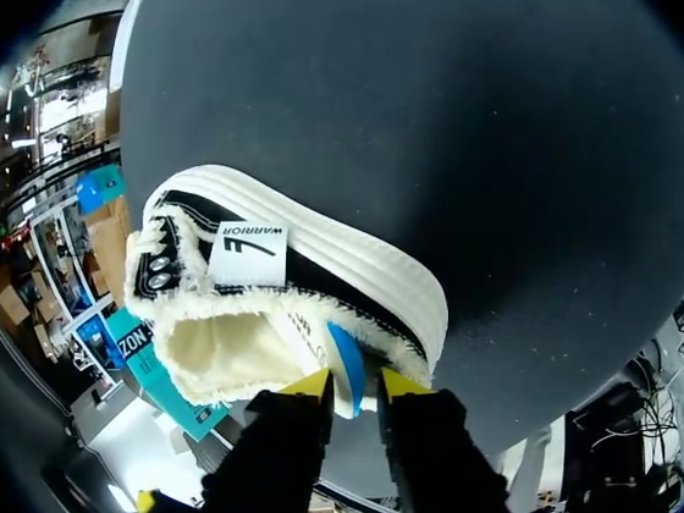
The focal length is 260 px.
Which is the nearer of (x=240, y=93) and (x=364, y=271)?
(x=364, y=271)

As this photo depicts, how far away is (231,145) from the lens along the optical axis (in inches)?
6.19

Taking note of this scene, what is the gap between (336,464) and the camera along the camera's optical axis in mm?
363

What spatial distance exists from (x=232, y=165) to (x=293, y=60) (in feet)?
0.28

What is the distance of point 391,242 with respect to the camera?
5.03 inches

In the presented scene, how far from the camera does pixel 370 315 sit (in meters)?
0.10

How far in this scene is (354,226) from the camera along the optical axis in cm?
13.5

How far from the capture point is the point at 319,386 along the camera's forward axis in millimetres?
83

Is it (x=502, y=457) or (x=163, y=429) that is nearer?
(x=502, y=457)

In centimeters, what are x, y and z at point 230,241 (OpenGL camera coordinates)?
(-5.0, 0.7, -10.8)

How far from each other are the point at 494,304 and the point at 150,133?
1.209 feet

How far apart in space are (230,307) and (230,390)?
0.07 m

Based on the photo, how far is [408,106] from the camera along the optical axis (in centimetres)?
9.5

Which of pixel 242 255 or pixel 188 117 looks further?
pixel 188 117

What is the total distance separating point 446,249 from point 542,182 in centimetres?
5.6

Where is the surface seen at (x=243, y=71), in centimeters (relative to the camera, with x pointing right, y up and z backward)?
(-6.5, 12.1, -12.6)

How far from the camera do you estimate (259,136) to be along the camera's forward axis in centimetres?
14.2

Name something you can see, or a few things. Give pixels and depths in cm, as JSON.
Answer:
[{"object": "shoe", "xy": [310, 275], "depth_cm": 10.6}]
